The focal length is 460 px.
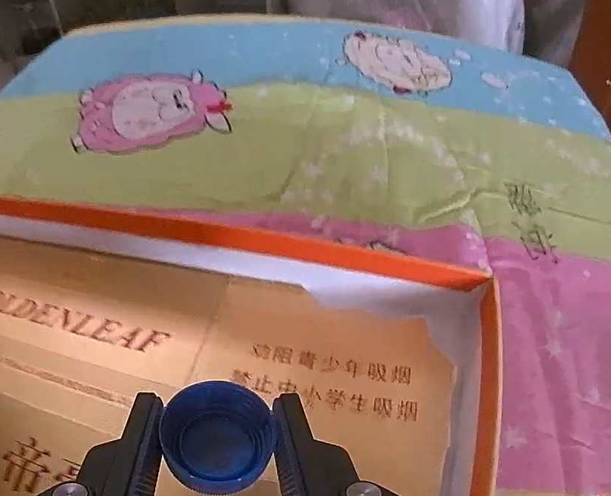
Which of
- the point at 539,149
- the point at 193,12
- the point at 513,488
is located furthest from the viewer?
the point at 193,12

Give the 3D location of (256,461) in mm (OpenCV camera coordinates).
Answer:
(-11, 52, 103)

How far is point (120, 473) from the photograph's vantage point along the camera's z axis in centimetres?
7.2

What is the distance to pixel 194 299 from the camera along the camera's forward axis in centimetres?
19.7

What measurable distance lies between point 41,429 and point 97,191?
0.482ft

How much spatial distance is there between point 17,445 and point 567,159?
0.367m

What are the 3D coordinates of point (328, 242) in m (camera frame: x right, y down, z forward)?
(0.009, -0.002, 0.182)

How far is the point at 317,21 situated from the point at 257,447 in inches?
15.82

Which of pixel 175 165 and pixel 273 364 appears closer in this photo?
pixel 273 364

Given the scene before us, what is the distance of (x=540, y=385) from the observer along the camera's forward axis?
0.181 meters

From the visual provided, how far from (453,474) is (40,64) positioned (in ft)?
1.552

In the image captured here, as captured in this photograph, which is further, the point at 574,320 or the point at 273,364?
the point at 574,320

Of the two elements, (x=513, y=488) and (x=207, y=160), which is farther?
(x=207, y=160)

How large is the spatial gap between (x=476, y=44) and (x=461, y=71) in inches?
2.93

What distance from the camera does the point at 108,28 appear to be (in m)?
0.420

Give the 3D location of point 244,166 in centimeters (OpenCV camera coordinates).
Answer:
(-3.4, -4.7, 26.1)

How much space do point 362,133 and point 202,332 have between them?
167 mm

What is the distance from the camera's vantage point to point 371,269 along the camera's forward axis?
7.27 inches

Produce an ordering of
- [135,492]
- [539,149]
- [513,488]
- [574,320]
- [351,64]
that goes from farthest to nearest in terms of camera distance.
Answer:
[351,64], [539,149], [574,320], [513,488], [135,492]

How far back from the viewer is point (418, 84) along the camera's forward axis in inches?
13.08

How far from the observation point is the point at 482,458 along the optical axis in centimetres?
13.5

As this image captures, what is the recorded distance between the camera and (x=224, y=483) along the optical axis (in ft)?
0.333

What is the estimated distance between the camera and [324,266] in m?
0.189
